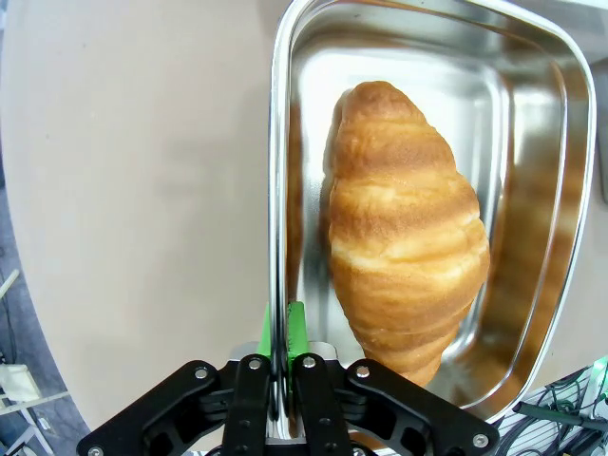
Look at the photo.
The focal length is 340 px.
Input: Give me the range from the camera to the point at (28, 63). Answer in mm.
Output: Roughly 250 millimeters.
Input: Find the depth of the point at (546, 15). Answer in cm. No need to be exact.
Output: Roughly 25 centimeters.
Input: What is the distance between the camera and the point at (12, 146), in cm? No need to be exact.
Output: It's about 27 centimeters away.
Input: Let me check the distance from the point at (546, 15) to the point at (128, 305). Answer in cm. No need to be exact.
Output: Roughly 53 centimeters.
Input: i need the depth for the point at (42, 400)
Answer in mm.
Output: 1169 millimeters.
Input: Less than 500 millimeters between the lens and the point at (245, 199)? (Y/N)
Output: Y.
